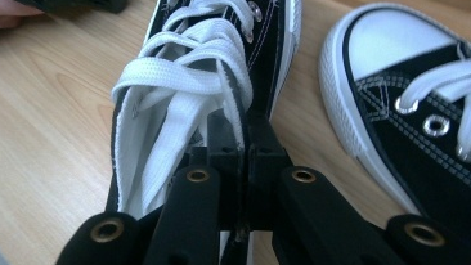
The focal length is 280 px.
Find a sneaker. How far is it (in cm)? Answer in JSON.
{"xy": [399, 73], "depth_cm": 14.7}
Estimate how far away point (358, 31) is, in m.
0.164
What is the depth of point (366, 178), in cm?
17.6
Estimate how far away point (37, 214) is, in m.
0.210
